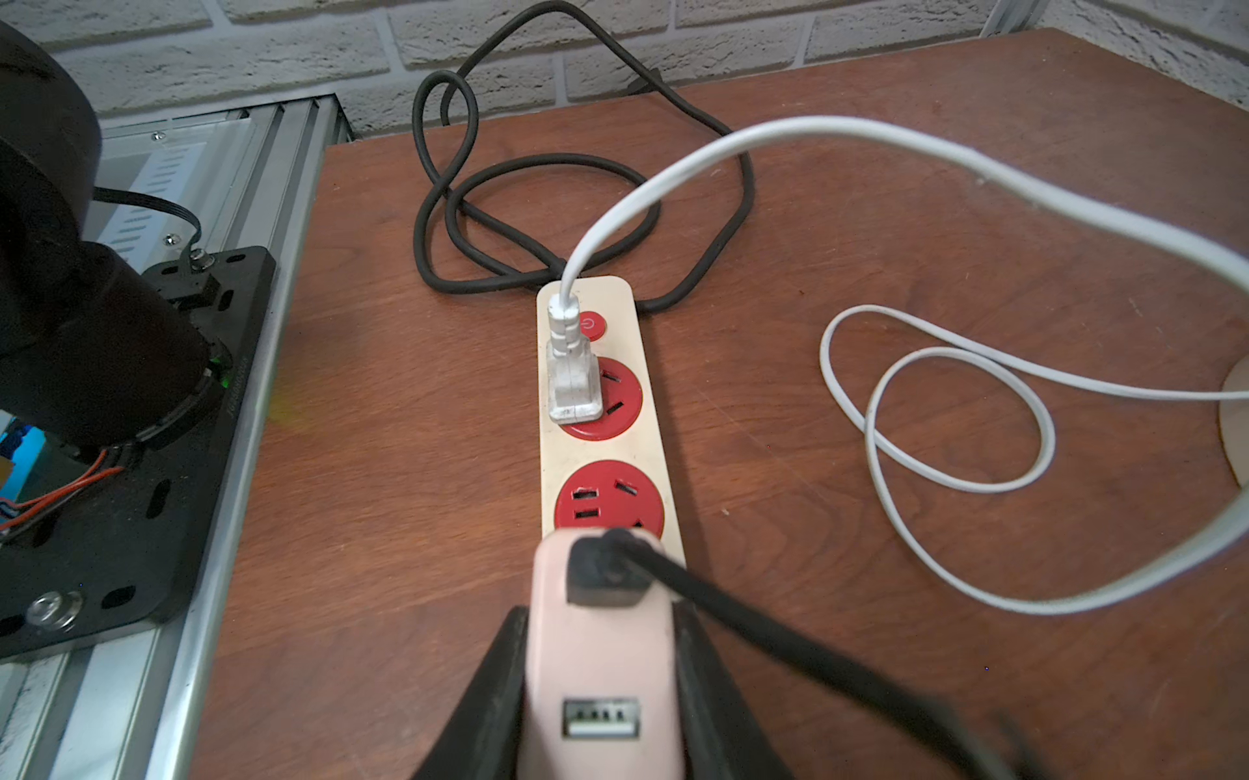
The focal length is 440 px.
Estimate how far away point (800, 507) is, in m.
0.169
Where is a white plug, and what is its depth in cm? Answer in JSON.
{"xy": [574, 388], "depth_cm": 15.7}
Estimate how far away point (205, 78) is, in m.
0.360
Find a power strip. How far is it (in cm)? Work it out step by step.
Location: (609, 450)
Opposite edges: (540, 438), (655, 416)
Apparent size = √((655 − 540)² + (438 − 416)²) = 117 px
Actual size ≈ 4.4 cm
Distance = focal length × actual size ÷ apparent size = 440 × 4.4 ÷ 117 = 16.5 cm
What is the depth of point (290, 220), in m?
0.288
